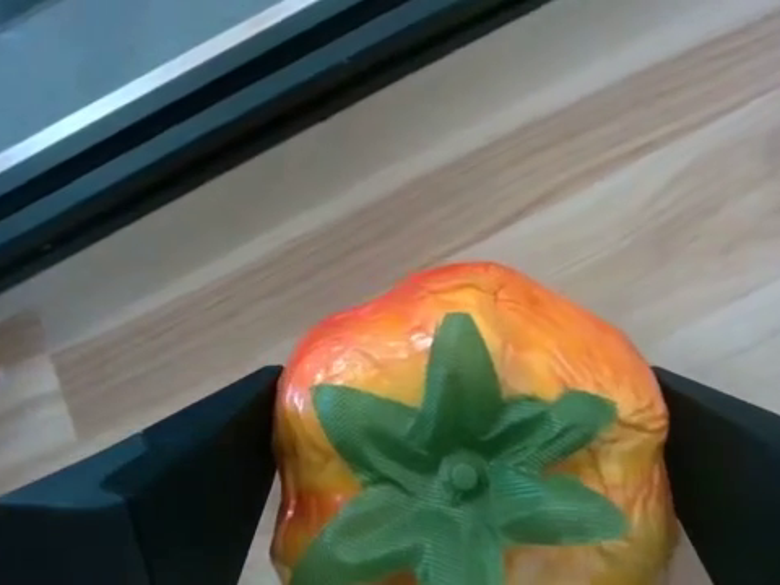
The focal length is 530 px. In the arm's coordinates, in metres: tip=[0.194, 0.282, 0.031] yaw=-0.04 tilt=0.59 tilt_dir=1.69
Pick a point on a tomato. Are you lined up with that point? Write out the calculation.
Tomato: at (470, 424)
Going straight down, the gripper lands at: (464, 390)
Gap right in the picture ≈ 0.002 m
Gap up in the picture ≈ -0.007 m
Picture right, in the arm's axes = (cos(yaw), sin(yaw)) = (cos(-0.04), sin(-0.04)) = (0.999, -0.040)
Picture up, in the arm's axes = (-sin(yaw), cos(yaw)) = (0.040, 0.999)
Move = gap right * picture right + gap up * picture up = 0.002 * (0.999, -0.040) + (-0.007) * (0.040, 0.999) = (0.002, -0.007) m
Goal = tip + move = (0.194, 0.282) + (0.002, -0.007) = (0.196, 0.275) m
Distance to move = sqrt(0.002^2 + (-0.007)^2) = 0.007 m
Lined up (within 0.02 m)? 0.007 < 0.02, so yes
